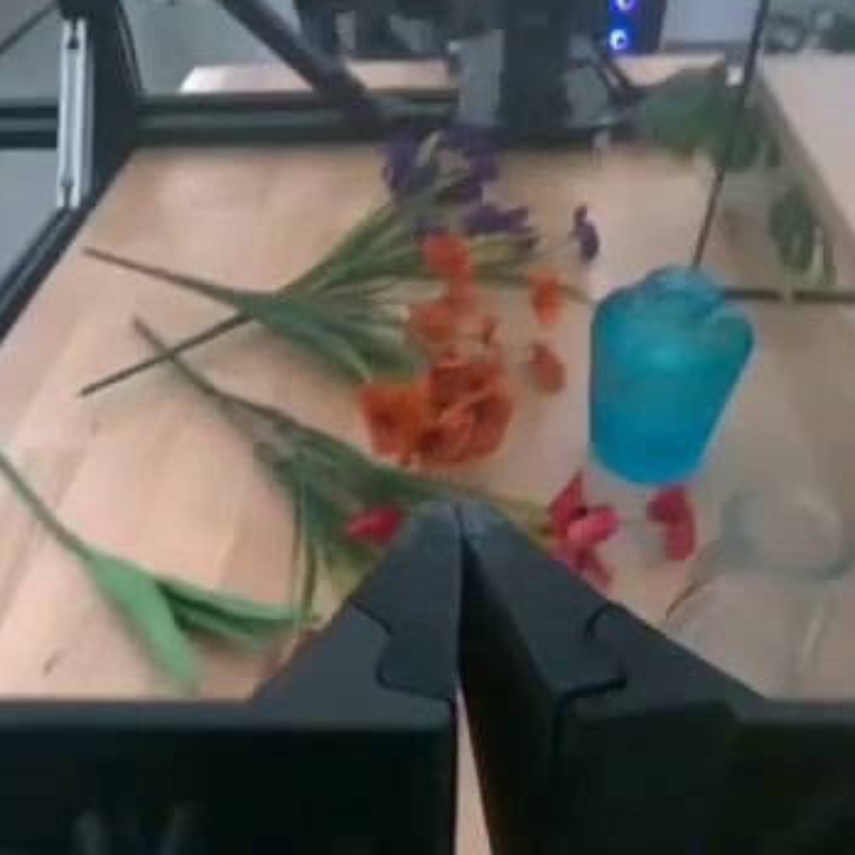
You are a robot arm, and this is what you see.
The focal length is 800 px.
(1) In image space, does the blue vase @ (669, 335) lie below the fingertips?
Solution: No.
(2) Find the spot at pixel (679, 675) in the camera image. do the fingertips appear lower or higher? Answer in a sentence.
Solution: The fingertips are higher in the camera image.
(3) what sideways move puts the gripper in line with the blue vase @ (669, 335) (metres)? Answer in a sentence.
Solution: Lining my fingers up with the blue vase @ (669, 335) takes a sideways move of 0.12 m to the right.
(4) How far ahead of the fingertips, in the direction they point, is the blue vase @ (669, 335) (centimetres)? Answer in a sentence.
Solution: In the pointing direction, the distance still to close between the jaws and the blue vase @ (669, 335) is 23 cm.
